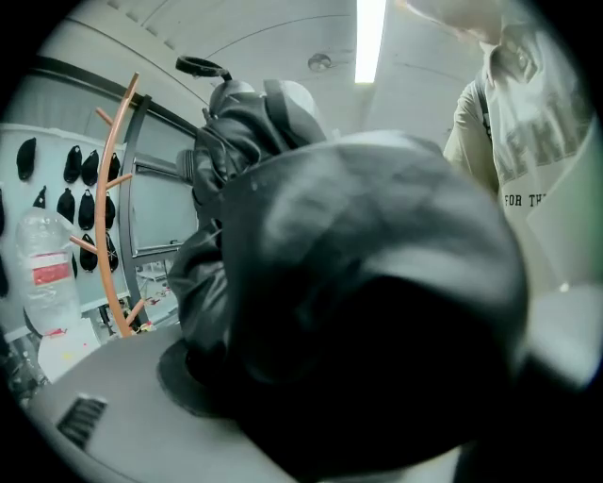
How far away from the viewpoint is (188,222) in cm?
130.0

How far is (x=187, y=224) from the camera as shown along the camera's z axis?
1.275 m

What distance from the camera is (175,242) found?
113.1 centimetres
